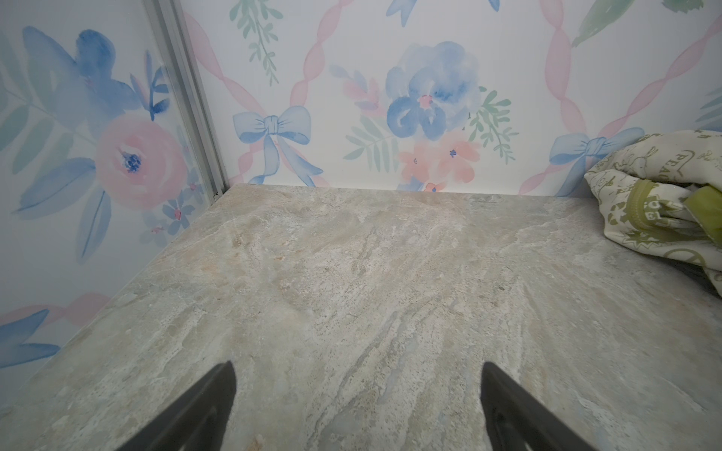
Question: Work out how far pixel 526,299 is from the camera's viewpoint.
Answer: 26.7cm.

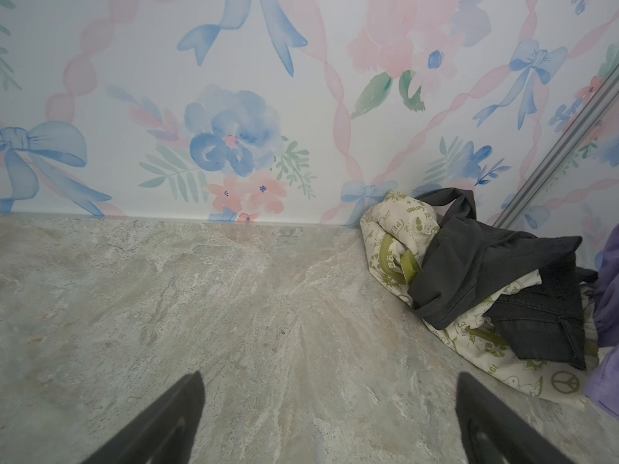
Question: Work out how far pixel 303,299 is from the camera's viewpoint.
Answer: 41.1cm.

